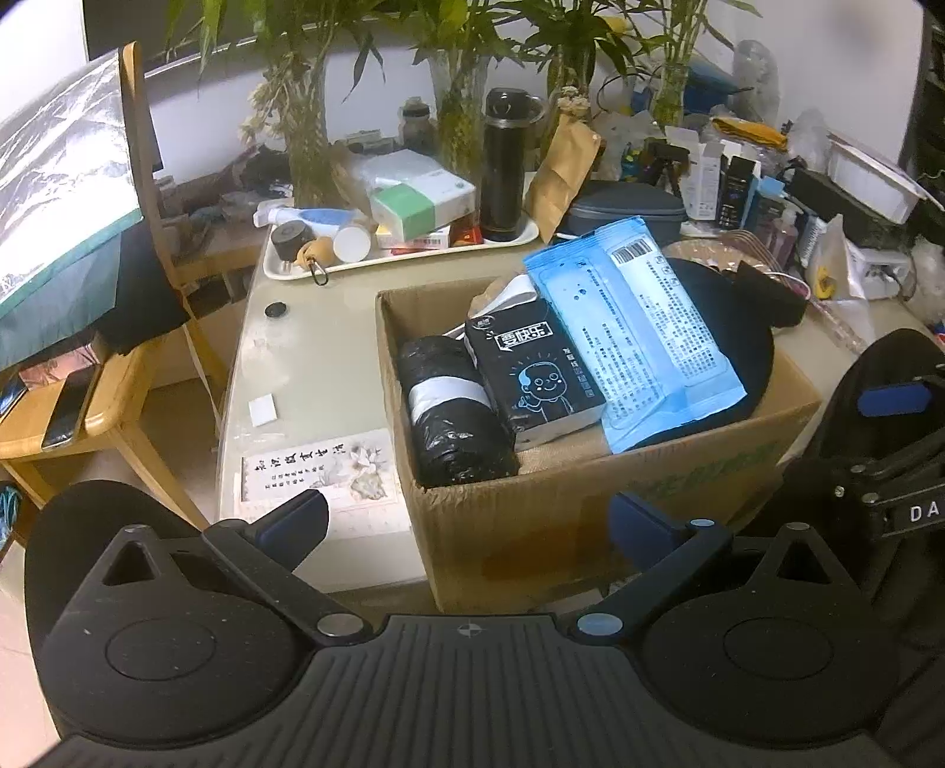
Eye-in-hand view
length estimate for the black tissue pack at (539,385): 2.9 inches.
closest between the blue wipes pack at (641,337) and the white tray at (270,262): The blue wipes pack.
